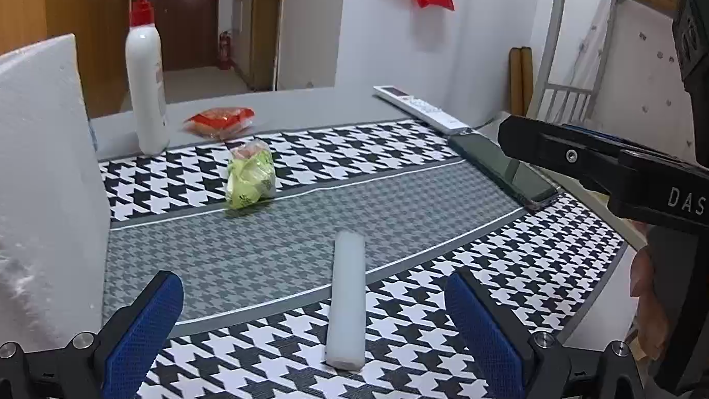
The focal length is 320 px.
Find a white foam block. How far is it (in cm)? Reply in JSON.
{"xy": [346, 320], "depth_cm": 17.5}
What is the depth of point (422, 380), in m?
0.15
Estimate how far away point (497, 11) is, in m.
1.53
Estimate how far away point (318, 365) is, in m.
0.16
